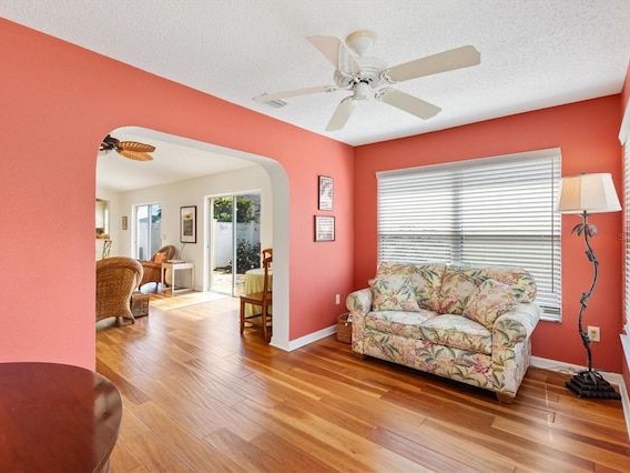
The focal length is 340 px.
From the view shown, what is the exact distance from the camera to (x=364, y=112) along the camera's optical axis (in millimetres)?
3266

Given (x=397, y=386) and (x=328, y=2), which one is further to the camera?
(x=397, y=386)

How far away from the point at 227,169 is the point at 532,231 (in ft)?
15.9

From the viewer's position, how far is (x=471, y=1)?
175 centimetres

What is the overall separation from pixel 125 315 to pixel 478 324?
4.23 m

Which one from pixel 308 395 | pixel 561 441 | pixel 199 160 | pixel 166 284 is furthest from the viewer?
pixel 166 284

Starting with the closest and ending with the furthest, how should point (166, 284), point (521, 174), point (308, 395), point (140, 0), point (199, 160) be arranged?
1. point (140, 0)
2. point (308, 395)
3. point (521, 174)
4. point (199, 160)
5. point (166, 284)

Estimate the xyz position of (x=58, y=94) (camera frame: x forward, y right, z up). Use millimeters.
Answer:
(1999, -1553, 854)

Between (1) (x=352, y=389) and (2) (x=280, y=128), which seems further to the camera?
(2) (x=280, y=128)

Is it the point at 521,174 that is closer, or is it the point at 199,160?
the point at 521,174

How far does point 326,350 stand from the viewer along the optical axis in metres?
3.65

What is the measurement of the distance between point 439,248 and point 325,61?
2.52 meters

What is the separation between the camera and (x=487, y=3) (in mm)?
1769

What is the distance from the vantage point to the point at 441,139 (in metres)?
3.86

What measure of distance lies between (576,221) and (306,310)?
8.91 feet

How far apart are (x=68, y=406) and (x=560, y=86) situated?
3558 millimetres

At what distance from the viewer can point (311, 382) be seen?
113 inches

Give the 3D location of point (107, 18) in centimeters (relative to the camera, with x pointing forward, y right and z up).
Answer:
(182, -114, 119)

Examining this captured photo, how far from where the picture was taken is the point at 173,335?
4.04m

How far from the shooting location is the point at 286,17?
183 centimetres

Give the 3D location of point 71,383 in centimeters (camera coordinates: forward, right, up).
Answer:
(94, -69, -42)

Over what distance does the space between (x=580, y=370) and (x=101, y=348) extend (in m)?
4.65

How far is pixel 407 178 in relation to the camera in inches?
163
